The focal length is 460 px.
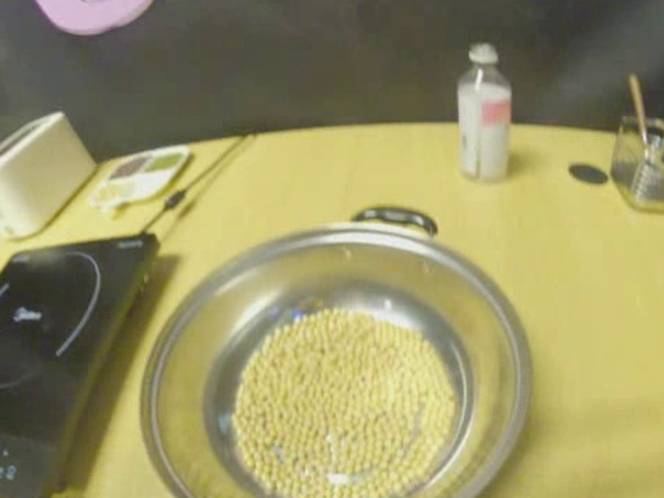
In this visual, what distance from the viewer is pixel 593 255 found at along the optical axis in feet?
1.340

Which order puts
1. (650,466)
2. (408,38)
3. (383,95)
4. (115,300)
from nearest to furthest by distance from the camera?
1. (650,466)
2. (115,300)
3. (408,38)
4. (383,95)

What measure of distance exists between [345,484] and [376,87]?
596 mm

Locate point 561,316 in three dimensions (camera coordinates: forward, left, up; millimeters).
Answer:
(358, -204, -60)

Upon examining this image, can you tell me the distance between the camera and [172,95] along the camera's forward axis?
0.683m

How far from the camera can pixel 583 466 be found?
246mm

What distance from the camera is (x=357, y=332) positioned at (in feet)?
1.199

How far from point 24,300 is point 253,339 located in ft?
0.991

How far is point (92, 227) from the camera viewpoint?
629mm

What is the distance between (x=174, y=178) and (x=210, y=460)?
20.76 inches

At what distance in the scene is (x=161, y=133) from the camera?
0.749 m

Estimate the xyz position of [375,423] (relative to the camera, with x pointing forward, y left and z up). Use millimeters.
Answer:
(305, -32, -144)

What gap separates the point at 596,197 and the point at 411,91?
0.316m

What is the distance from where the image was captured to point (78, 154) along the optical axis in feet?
2.403

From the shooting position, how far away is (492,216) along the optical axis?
0.481 meters

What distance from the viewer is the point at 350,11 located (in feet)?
1.772

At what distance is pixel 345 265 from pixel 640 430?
28.6 centimetres

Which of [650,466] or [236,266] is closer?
[650,466]

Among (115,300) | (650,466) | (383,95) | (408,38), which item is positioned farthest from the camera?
(383,95)

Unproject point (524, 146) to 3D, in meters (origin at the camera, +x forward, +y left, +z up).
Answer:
(0.595, -0.273, 0.181)

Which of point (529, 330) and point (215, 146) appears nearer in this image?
point (529, 330)

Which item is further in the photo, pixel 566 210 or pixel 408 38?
pixel 408 38

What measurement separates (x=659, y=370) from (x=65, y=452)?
51.9cm
